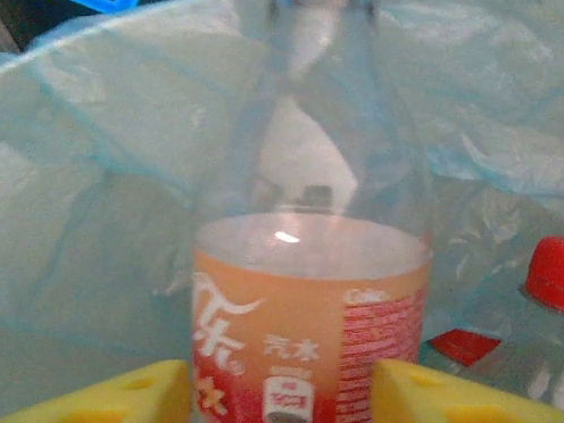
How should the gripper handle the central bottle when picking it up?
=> It should close gently around the bottle's sides with moderate, even force, so that the bottle is neither crushed nor allowed to slip.
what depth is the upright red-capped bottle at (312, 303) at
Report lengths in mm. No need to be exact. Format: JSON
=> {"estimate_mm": 90}
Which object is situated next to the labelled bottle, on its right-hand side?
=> A clear bottle with a red cap is next to the labelled bottle on its right.
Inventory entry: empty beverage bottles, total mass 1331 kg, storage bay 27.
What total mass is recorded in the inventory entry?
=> 1331 kg
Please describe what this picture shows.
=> The picture shows a transparent bottle with an orange and red label bearing white Chinese characters, positioned between two yellow gripper fingers, with a red-capped bottle to the right and a translucent bluish plastic bag behind it.
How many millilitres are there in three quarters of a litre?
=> 750 millilitres
